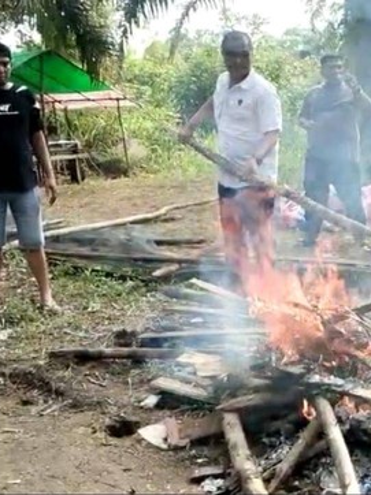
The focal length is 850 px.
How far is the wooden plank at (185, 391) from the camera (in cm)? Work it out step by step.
Edge pixels: (150, 382), (214, 400)
True size: about 32.7 cm
Size in the image = sqrt((214 - 150)^2 + (400 - 382)^2) = 66 px
Distance = focal length * true size / size in the image = 850 * 32.7 / 66 = 421.1 cm
